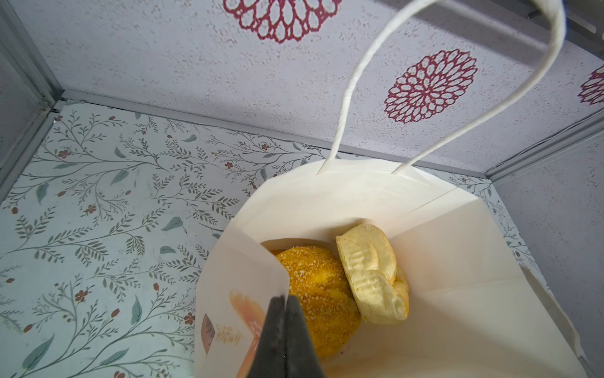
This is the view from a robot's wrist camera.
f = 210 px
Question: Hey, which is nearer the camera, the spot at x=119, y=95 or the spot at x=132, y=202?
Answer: The spot at x=132, y=202

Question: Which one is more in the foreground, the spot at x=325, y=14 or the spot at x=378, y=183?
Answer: The spot at x=378, y=183

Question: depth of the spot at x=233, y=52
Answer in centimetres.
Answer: 37.4 cm

